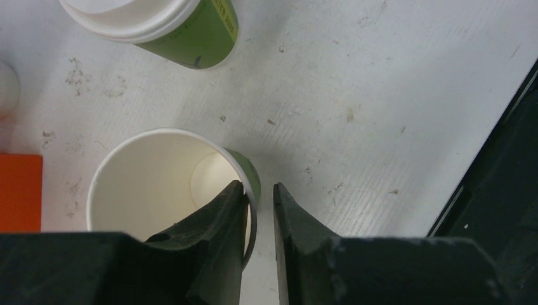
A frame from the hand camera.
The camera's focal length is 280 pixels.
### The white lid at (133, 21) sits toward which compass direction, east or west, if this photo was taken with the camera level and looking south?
East.

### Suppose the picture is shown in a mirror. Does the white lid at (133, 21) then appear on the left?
No.

